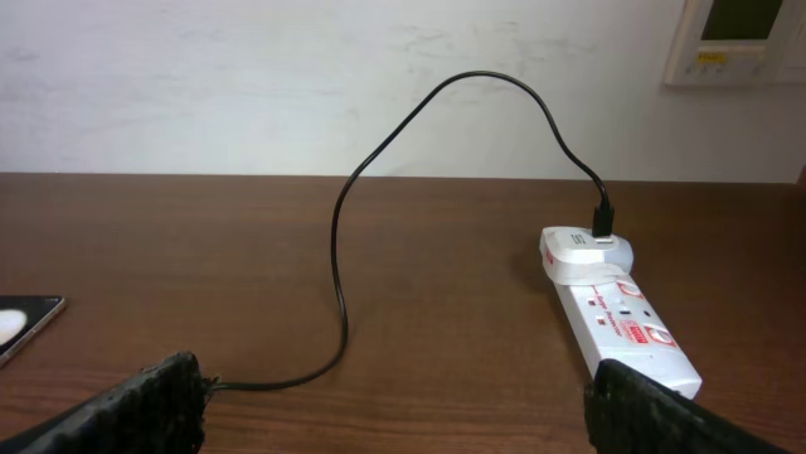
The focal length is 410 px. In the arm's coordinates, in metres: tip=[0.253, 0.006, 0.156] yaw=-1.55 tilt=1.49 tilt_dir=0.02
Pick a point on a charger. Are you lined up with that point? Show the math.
Charger: at (586, 255)
Where the gripper would land, going straight down: below the picture
Offset right in the picture ≈ 0.153 m
Offset up in the picture ≈ 0.219 m
Picture right, in the arm's axes = (cos(yaw), sin(yaw)) = (cos(-1.55), sin(-1.55)) = (0.021, -1.000)
Picture up, in the arm's axes = (-sin(yaw), cos(yaw)) = (1.000, 0.021)
Move = offset right · picture right + offset up · picture up = 0.153 · (0.021, -1.000) + 0.219 · (1.000, 0.021) = (0.222, -0.148) m
Goal = tip + move = (0.253, 0.006) + (0.222, -0.148) = (0.475, -0.142) m
Distance to move = √(0.222² + (-0.148)²) = 0.267 m
Lined up (within 0.02 m)? 0.267 ≥ 0.02, so no
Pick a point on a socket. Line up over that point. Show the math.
Socket: at (618, 314)
Where the gripper would land, going straight down: below the picture
Offset right in the picture ≈ 0.169 m
Offset up in the picture ≈ 0.178 m
Picture right, in the arm's axes = (cos(yaw), sin(yaw)) = (cos(-1.55), sin(-1.55)) = (0.021, -1.000)
Picture up, in the arm's axes = (-sin(yaw), cos(yaw)) = (1.000, 0.021)
Move = offset right · picture right + offset up · picture up = 0.169 · (0.021, -1.000) + 0.178 · (1.000, 0.021) = (0.182, -0.165) m
Goal = tip + move = (0.253, 0.006) + (0.182, -0.165) = (0.435, -0.159) m
Distance to move = √(0.182² + (-0.165)²) = 0.246 m
Lined up already (within 0.02 m)? 0.246 ≥ 0.02, so no
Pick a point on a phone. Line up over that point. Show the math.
Phone: at (25, 320)
Where the gripper would land, going straight down: below the picture
Offset right in the picture ≈ -0.320 m
Offset up in the picture ≈ 0.192 m
Picture right, in the arm's axes = (cos(yaw), sin(yaw)) = (cos(-1.55), sin(-1.55)) = (0.021, -1.000)
Picture up, in the arm's axes = (-sin(yaw), cos(yaw)) = (1.000, 0.021)
Move = offset right · picture right + offset up · picture up = -0.320 · (0.021, -1.000) + 0.192 · (1.000, 0.021) = (0.185, 0.324) m
Goal = tip + move = (0.253, 0.006) + (0.185, 0.324) = (0.438, 0.330) m
Distance to move = √(0.185² + 0.324²) = 0.373 m
Lined up already (within 0.02 m)? 0.373 ≥ 0.02, so no
